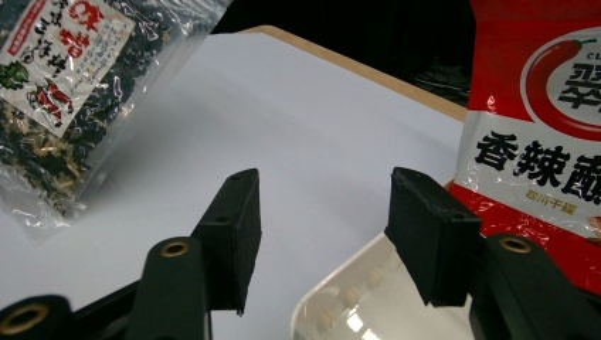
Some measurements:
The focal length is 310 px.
Which one's nearer, the surface at x=217, y=65 or the bag near x=64, y=91? Answer: The bag near x=64, y=91.
Which one's nearer, the surface at x=101, y=251 or the surface at x=397, y=53? Answer: The surface at x=101, y=251.
Which one's nearer, the surface at x=260, y=31 or the surface at x=78, y=135? Answer: The surface at x=78, y=135.
Which one's nearer, the surface at x=172, y=61 or the surface at x=465, y=72? Answer: The surface at x=172, y=61.
Work out how far the surface at x=465, y=72 is from the bag near x=64, y=91. Answer: 223.3 cm.
